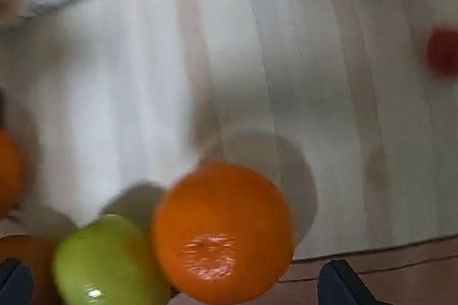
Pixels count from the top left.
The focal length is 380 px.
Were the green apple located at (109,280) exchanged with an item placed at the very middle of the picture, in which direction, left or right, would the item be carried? left
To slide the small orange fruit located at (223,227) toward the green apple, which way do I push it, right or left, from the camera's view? left
